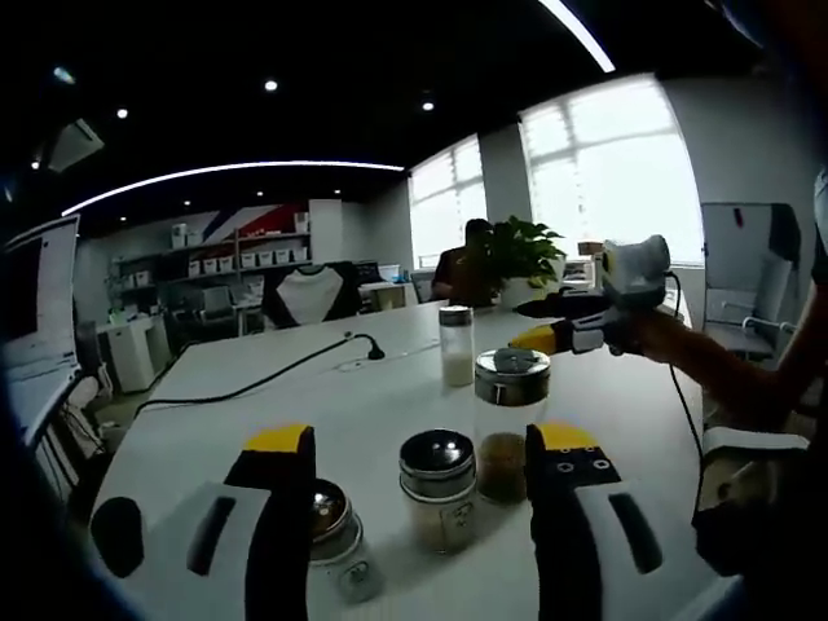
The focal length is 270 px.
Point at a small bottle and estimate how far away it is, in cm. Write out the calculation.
Position in the image: (456, 317)
Edge pixels: (454, 305), (459, 385)
Apparent size = √((459 − 454)² + (385 − 305)²) = 80 px
Real size ≈ 12.7 cm
Depth = focal length × real size / apparent size = 270 × 12.7 / 80 = 42.9 cm
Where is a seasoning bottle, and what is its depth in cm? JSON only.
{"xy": [437, 456], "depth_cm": 13.5}
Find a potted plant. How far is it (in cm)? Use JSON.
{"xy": [524, 259], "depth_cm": 95.5}
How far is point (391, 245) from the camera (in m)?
4.993
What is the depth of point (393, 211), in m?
4.755
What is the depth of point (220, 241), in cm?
379.5
